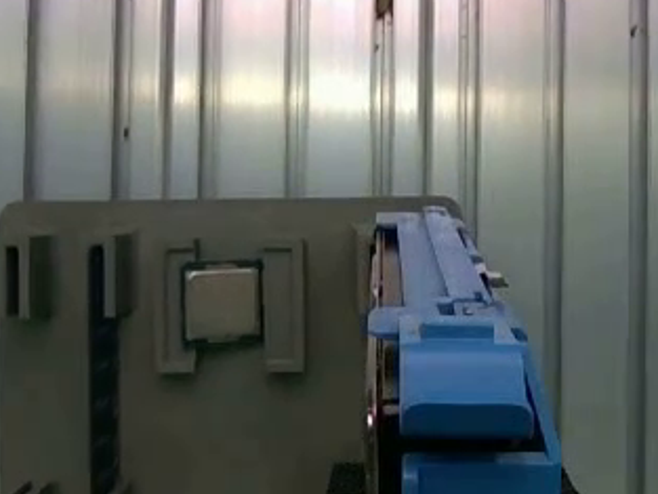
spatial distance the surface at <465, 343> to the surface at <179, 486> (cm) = 29.5
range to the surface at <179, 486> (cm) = 38.8
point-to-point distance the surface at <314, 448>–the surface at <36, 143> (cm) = 18.9
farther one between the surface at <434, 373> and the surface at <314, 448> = surface at <314, 448>
